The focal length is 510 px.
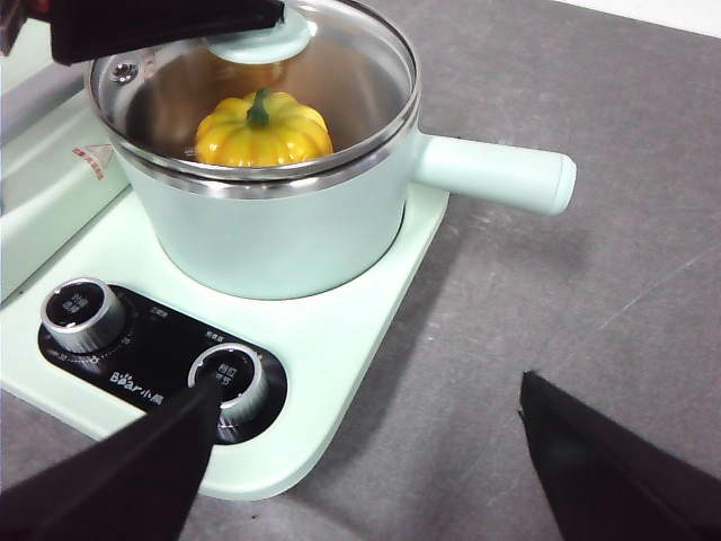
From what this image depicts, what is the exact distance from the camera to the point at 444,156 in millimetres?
262

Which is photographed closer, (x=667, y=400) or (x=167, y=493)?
(x=167, y=493)

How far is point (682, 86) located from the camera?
1.678ft

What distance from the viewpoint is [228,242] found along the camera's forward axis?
0.241 m

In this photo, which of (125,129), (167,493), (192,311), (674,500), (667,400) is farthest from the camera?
(667,400)

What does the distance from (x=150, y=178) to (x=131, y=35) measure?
0.188ft

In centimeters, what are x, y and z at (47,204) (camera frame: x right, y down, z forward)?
(-17.3, -3.5, 27.5)

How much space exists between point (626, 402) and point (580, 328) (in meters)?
0.053

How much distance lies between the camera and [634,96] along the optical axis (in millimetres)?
499

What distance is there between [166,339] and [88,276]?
0.065 metres

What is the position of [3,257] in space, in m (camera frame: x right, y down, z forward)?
(-0.186, -0.006, 0.259)

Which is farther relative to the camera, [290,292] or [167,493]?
[290,292]

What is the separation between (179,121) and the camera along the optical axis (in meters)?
0.294

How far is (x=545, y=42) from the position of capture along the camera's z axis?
1.823 feet

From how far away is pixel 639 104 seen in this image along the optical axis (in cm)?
49.1

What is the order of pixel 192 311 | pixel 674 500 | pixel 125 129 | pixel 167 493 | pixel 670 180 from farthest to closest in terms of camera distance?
pixel 670 180 > pixel 192 311 > pixel 125 129 > pixel 167 493 > pixel 674 500

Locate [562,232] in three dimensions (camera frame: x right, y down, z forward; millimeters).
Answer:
(148, -28, 389)

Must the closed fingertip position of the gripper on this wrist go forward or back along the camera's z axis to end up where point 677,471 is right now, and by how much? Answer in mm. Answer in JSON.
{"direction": "back", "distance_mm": 45}

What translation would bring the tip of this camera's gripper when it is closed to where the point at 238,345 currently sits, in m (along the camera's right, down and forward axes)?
(-0.063, 0.007, 0.117)

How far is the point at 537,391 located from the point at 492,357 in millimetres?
221

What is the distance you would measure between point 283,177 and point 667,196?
0.346 metres

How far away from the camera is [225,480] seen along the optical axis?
0.222 metres

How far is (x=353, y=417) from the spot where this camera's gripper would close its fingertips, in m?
0.184

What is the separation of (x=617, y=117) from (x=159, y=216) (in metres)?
0.421

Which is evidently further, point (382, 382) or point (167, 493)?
point (382, 382)

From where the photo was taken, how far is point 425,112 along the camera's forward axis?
0.476 m

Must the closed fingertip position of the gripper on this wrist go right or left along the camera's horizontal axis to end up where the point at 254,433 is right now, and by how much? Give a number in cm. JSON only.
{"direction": "left", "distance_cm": 5.4}
